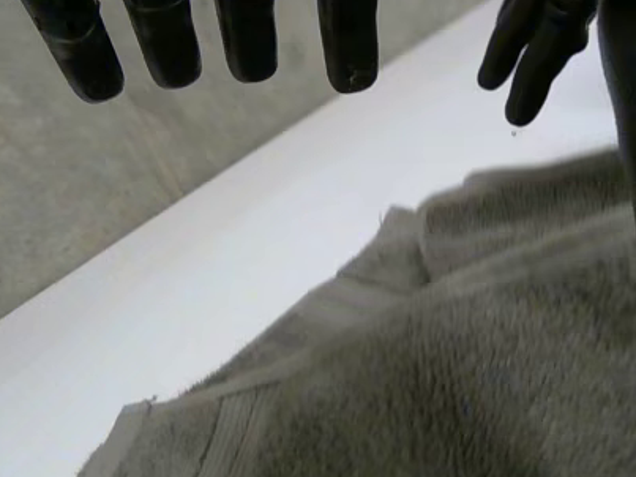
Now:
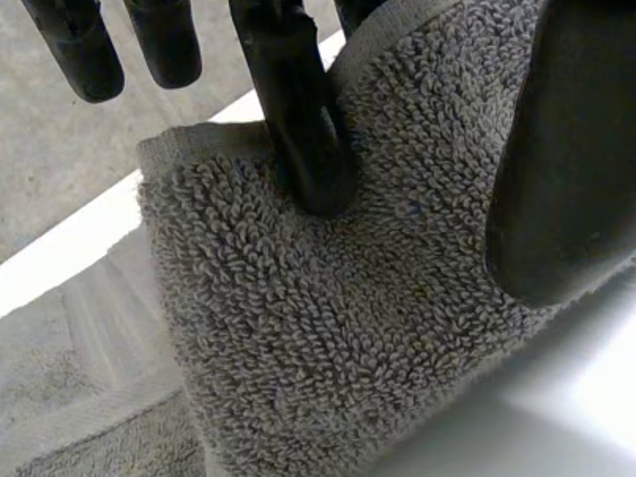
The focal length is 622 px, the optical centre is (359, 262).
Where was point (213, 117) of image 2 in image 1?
[209, 183]
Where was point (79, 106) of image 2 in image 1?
[77, 173]
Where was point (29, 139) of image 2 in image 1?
[28, 204]
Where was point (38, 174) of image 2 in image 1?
[35, 237]
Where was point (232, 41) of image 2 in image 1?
[230, 109]
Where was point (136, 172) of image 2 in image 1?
[133, 234]
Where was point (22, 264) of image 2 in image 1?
[16, 330]
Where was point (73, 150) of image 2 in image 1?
[70, 214]
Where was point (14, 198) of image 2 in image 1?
[11, 259]
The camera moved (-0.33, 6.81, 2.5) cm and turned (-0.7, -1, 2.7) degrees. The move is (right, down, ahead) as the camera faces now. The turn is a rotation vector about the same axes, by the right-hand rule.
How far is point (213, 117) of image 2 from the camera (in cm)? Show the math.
Same point in image 1: (209, 183)
Lens distortion: small
Corrected for the turn = (209, 183) rotated by (0.7, 1, -2.7) degrees = (216, 182)
Shift in y = 182 - 117 = 65 px
Pixels from centre = 182 - 262 = -80 px
Depth = (focal length * move down - pixels from centre * move ahead) / shift = (622 * 6.81 - (-80) * 2.5) / 65 = (4235.82 - (-200)) / 65 = 4435.82 / 65 = 68.2 cm
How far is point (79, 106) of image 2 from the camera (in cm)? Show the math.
Same point in image 1: (77, 173)
Lens distortion: small
Corrected for the turn = (77, 173) rotated by (0.7, 1, -2.7) degrees = (86, 179)
Shift in y = 179 - 106 = 73 px
Pixels from centre = 179 - 262 = -83 px
Depth = (focal length * move down - pixels from centre * move ahead) / shift = (622 * 6.81 - (-83) * 2.5) / 73 = (4235.82 - (-207.5)) / 73 = 4443.32 / 73 = 60.9 cm
